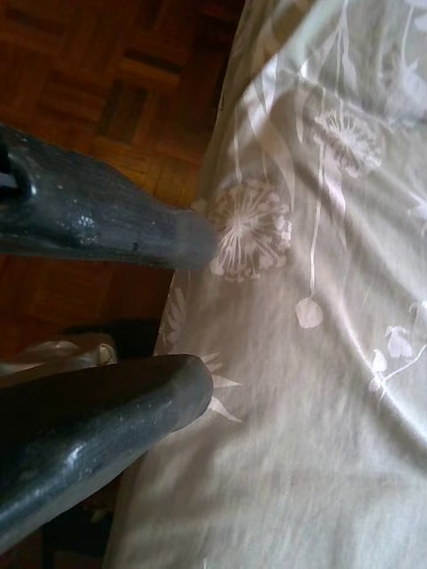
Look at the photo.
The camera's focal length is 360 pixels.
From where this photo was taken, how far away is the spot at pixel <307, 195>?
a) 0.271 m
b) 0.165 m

a) 0.271 m

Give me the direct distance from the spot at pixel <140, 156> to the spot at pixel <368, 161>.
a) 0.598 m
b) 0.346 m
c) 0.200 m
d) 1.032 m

a) 0.598 m

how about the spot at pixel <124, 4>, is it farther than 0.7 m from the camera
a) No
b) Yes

b) Yes

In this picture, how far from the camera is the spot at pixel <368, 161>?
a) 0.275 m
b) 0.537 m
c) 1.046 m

a) 0.275 m

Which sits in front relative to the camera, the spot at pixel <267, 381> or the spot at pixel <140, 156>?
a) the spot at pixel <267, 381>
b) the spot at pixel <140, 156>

a) the spot at pixel <267, 381>

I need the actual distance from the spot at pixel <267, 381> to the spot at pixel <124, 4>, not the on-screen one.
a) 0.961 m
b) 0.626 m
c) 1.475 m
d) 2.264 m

a) 0.961 m

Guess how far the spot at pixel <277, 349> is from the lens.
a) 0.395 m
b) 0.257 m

b) 0.257 m

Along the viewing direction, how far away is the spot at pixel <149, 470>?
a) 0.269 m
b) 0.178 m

a) 0.269 m

